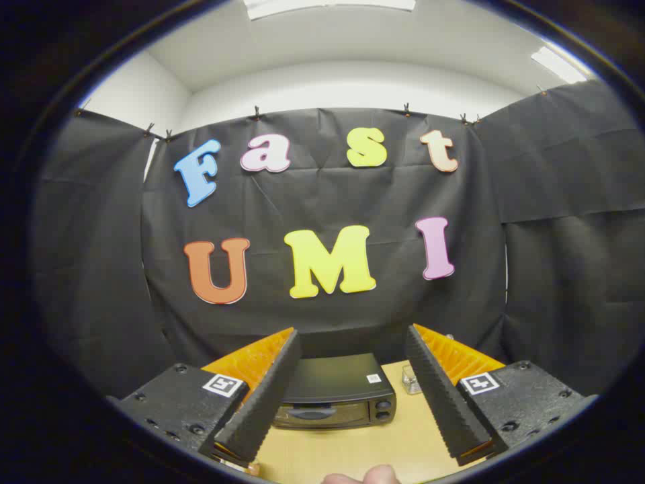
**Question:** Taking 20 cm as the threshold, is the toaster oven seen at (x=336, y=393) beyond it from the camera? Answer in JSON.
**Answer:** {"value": true}

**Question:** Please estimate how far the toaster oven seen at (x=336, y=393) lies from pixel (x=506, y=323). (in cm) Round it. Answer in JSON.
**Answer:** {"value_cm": 102}

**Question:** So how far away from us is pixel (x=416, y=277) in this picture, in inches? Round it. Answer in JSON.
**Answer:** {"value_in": 33}

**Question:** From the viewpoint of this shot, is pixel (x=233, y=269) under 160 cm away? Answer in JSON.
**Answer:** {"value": true}

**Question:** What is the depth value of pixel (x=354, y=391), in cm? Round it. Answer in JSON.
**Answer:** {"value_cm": 38}

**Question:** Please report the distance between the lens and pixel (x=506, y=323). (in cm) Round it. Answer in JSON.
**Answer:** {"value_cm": 75}

